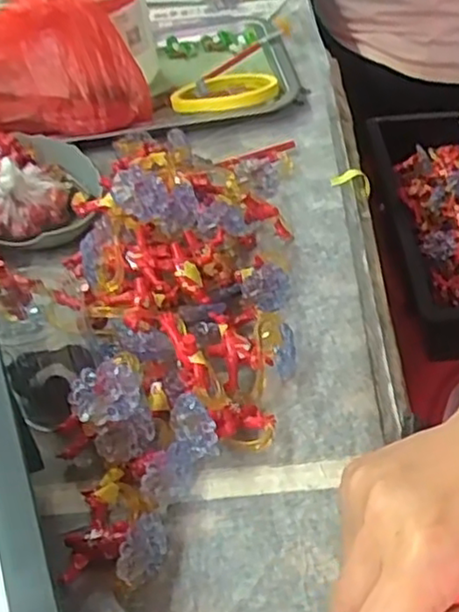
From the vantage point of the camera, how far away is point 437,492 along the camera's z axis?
0.208m

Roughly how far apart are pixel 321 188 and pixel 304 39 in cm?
22.7

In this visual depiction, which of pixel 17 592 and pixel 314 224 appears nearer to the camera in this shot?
pixel 17 592

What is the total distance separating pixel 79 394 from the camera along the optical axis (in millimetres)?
355

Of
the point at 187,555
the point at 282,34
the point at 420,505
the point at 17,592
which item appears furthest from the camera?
the point at 282,34

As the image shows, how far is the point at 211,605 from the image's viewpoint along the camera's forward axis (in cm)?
31.9

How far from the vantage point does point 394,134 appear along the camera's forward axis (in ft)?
3.276

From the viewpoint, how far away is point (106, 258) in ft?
1.449

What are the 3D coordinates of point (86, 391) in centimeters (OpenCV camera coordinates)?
(-7.4, 4.5, 35.6)

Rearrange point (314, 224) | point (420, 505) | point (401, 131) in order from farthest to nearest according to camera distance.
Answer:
point (401, 131)
point (314, 224)
point (420, 505)

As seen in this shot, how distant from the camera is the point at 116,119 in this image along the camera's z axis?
628 mm

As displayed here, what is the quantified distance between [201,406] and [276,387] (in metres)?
0.067

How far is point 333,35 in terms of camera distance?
1095 millimetres

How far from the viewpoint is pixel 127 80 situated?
61.9 cm

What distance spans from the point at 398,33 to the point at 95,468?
35.65 inches

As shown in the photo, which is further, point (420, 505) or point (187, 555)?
point (187, 555)

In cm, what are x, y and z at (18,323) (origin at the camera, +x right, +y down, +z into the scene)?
(-14.4, 1.4, 48.1)

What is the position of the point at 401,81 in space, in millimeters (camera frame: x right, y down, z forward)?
(268, -343, 1085)

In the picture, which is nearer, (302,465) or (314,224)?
(302,465)

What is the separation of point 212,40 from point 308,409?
19.41 inches

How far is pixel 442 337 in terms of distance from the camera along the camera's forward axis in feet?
2.381

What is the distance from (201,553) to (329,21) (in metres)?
0.962

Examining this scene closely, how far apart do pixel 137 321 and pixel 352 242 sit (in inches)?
7.59
